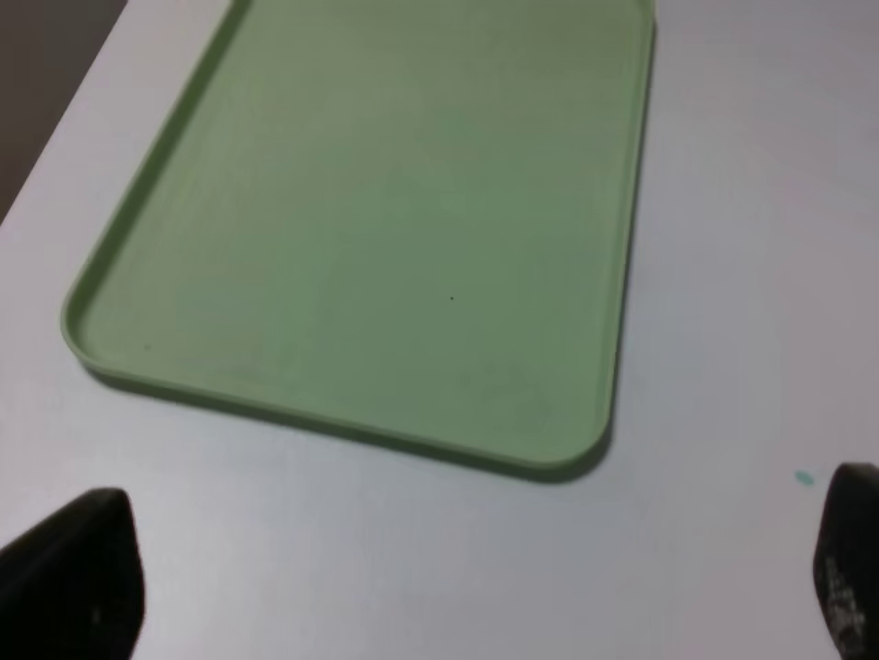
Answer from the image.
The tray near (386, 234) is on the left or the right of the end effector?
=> left
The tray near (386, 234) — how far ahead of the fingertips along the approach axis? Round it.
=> approx. 33 centimetres
